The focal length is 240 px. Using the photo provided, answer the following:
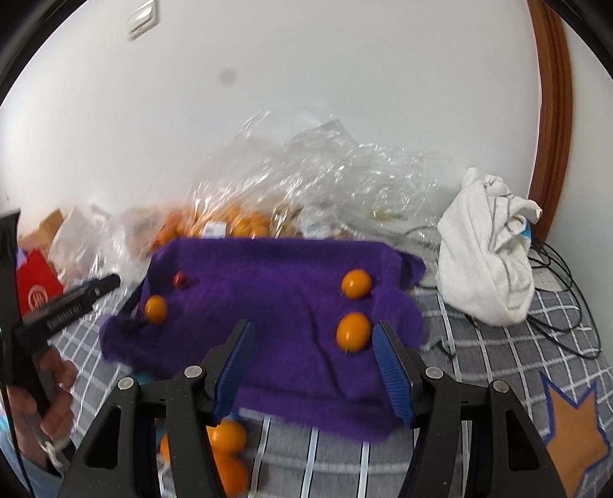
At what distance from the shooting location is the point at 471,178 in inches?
13.69

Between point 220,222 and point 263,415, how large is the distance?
31.4 cm

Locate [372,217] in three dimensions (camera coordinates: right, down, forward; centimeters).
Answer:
(9.9, -4.8, 35.8)

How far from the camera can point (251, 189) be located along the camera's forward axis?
0.40 metres

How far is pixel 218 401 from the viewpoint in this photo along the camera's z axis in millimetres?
62

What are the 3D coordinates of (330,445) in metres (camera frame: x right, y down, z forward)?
(0.018, 0.156, 0.146)

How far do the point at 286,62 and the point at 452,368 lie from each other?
47.3cm

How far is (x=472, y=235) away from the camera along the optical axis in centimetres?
21.9

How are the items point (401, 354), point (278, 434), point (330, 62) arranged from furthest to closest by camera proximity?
1. point (330, 62)
2. point (278, 434)
3. point (401, 354)

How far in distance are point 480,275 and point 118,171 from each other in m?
0.75

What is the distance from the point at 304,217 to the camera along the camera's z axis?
0.35 meters

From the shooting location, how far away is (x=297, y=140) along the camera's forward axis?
1.233 ft

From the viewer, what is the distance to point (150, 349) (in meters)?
0.23

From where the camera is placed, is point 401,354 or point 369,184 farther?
point 369,184

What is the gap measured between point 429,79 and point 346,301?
37.7 cm

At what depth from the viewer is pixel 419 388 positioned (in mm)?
64

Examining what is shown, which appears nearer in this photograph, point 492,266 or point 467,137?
point 492,266

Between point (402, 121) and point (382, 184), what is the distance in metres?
0.12

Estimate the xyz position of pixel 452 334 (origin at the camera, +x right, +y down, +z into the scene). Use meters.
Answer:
(0.148, 0.085, 0.202)

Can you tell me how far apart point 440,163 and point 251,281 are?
32.9 centimetres

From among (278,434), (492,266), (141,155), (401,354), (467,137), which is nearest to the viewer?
(401,354)

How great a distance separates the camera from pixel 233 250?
339 mm

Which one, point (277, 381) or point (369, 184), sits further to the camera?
point (369, 184)
